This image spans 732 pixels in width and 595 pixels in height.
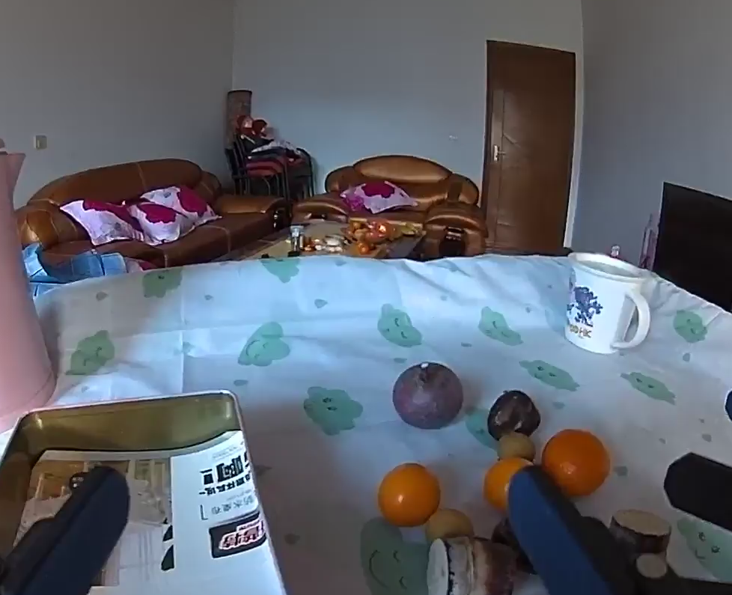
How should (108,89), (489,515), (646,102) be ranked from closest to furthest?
1. (489,515)
2. (646,102)
3. (108,89)

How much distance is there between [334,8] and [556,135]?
2502 mm

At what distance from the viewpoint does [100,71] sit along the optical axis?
2619mm

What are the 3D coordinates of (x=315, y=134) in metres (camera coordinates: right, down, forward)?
(-0.478, -1.654, 4.403)

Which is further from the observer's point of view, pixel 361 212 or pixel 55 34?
pixel 361 212

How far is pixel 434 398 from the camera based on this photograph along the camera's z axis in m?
0.314

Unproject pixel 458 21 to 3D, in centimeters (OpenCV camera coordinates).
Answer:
(96.0, -269.8, 382.5)

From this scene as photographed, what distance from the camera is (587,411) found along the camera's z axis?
14.16 inches

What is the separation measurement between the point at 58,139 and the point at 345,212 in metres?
2.179

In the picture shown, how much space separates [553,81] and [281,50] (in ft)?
8.946

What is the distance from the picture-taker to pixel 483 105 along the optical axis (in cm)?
404.0

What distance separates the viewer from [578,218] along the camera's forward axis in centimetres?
407.6

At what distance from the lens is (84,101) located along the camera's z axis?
99.65 inches

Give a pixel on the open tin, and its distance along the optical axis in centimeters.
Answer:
[135, 426], 27.0 centimeters

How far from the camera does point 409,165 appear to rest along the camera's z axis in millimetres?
3994

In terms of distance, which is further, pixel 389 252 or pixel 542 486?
pixel 389 252

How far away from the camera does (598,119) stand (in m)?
3.469

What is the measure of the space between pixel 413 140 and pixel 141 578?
4.430m
